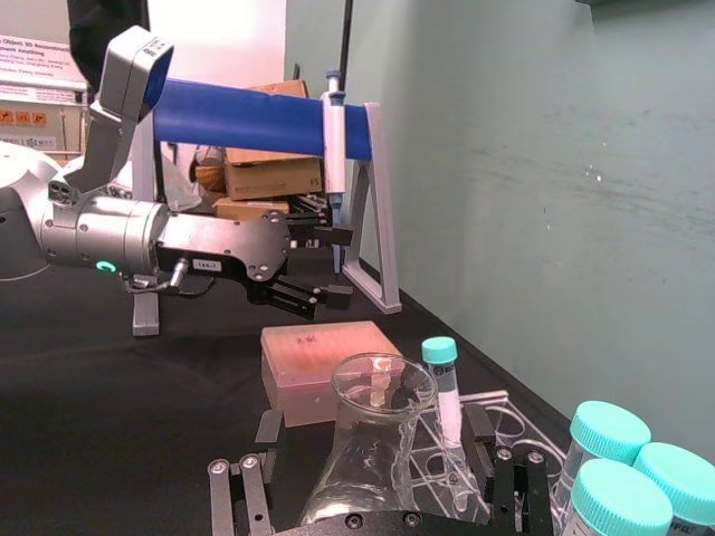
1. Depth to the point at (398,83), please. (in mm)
1381
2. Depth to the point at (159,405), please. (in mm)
373
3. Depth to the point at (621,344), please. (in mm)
752
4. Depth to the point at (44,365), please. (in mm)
408
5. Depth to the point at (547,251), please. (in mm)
887
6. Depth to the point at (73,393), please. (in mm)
377
